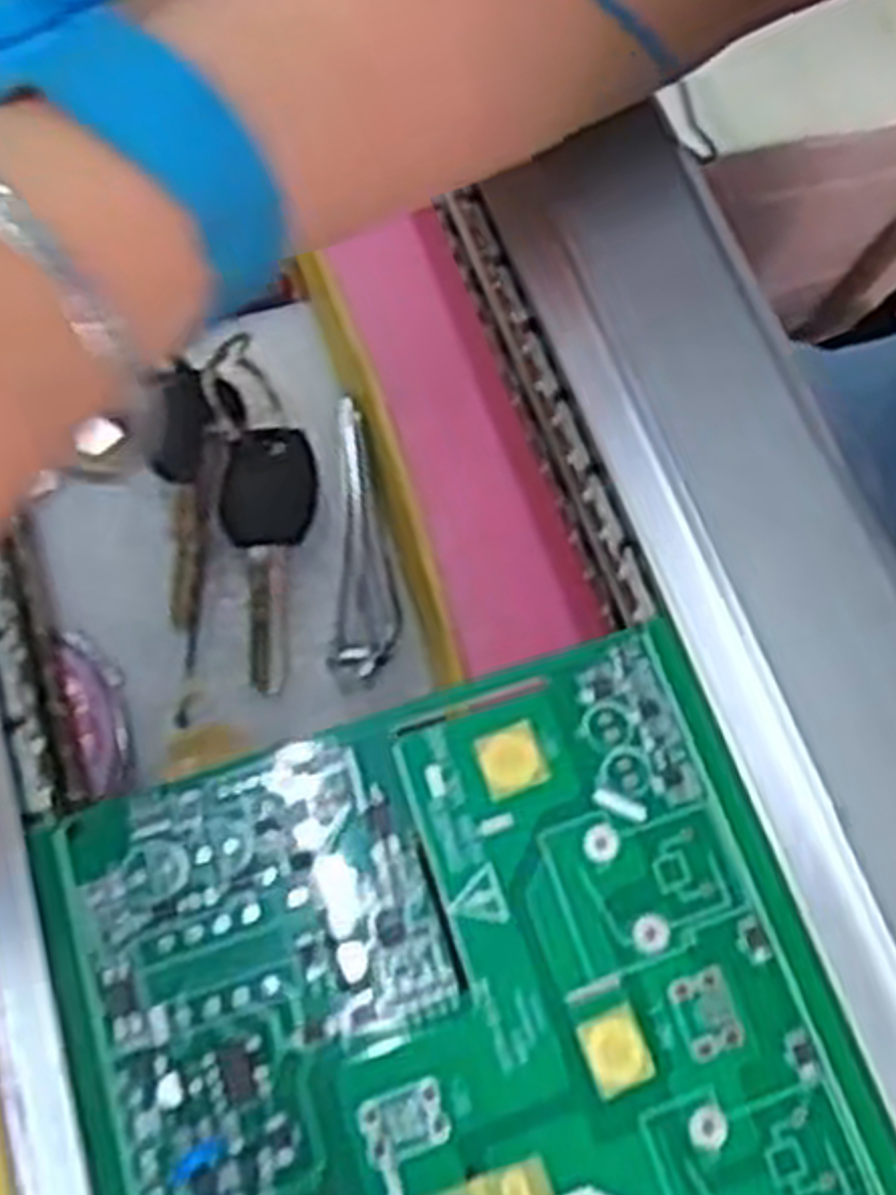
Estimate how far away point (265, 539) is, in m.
0.378
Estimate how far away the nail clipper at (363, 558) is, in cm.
38.8
